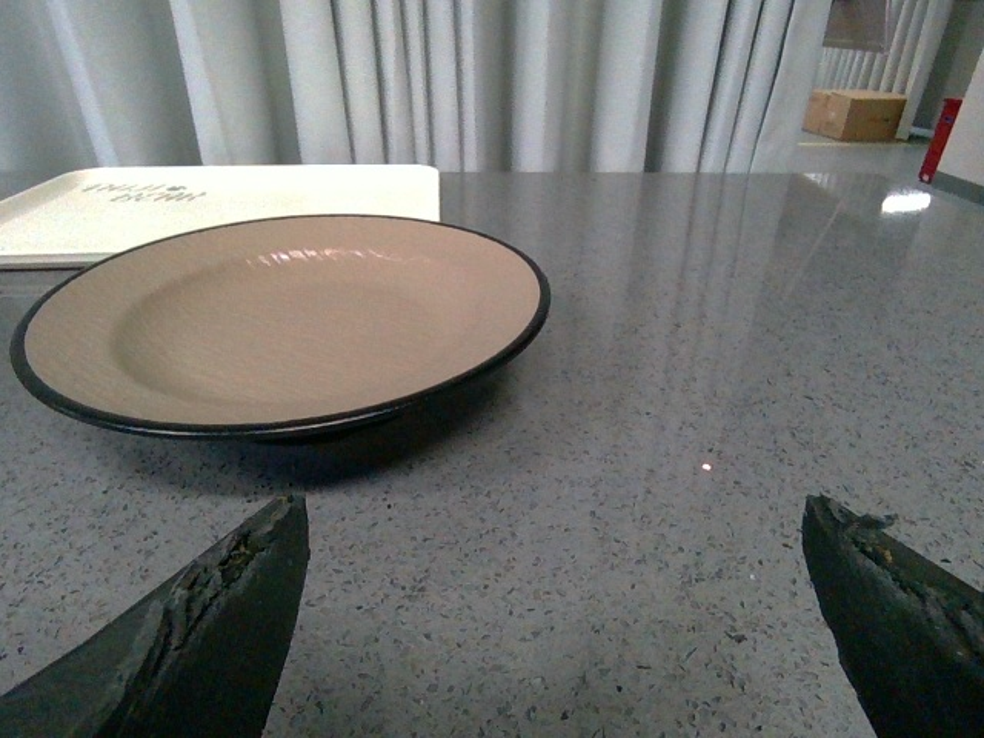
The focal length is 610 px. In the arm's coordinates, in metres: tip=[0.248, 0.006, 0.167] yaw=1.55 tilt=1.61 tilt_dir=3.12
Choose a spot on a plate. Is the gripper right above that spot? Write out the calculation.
Plate: pixel (305, 323)
Where the gripper would land: below the image
Gap right in the image ≈ -0.105 m
Gap up in the image ≈ 0.210 m
Image right, in the arm's axes = (cos(yaw), sin(yaw)) = (cos(1.55), sin(1.55)) = (0.021, 1.000)
Image up, in the arm's axes = (-sin(yaw), cos(yaw)) = (-1.000, 0.021)
Move = gap right × image right + gap up × image up = -0.105 × (0.021, 1.000) + 0.210 × (-1.000, 0.021) = (-0.212, -0.101) m
Goal = tip + move = (0.248, 0.006) + (-0.212, -0.101) = (0.036, -0.095) m
Length of the move = √((-0.212)² + (-0.101)²) = 0.235 m
Lined up (within 0.02 m)? 0.235 ≥ 0.02, so no
